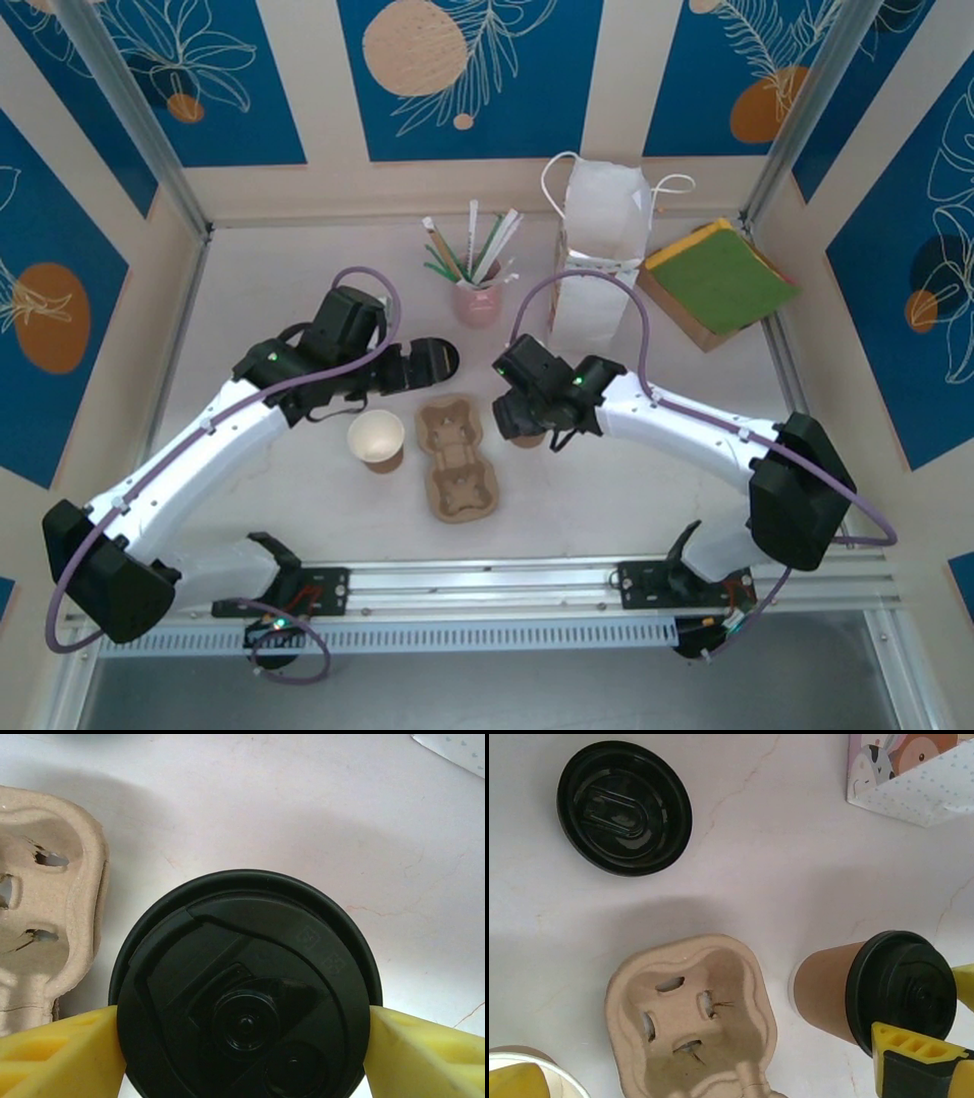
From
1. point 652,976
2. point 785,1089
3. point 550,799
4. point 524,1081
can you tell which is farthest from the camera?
point 785,1089

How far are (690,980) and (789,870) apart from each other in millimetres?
130

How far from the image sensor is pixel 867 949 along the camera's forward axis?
0.256 meters

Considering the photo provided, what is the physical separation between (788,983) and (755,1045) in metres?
0.080

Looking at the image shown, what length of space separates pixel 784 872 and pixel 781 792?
0.230 feet

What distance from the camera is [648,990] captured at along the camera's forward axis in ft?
0.905

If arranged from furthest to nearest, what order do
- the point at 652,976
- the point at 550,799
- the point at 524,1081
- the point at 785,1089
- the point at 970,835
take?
1. the point at 970,835
2. the point at 785,1089
3. the point at 550,799
4. the point at 652,976
5. the point at 524,1081

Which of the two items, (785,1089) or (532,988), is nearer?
(532,988)

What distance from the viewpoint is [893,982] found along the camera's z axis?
0.783ft

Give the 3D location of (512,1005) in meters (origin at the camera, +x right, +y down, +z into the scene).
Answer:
(-0.136, 0.056, 0.250)

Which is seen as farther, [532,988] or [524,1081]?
[532,988]

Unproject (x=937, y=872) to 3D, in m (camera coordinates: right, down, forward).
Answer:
(0.223, -0.047, 0.428)

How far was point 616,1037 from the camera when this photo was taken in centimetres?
22.4

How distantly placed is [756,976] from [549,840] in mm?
165

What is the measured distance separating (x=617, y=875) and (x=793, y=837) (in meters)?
0.160

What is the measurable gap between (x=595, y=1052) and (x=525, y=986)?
0.204 ft

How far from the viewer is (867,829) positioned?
0.391 metres

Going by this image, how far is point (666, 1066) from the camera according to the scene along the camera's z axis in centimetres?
26.6

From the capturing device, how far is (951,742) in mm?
286

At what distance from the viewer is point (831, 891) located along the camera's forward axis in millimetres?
364

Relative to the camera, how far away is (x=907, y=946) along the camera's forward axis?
0.826 ft

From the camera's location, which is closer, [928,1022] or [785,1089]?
[928,1022]

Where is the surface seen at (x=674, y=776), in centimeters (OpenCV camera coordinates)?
(-4.0, -9.8, 28.8)
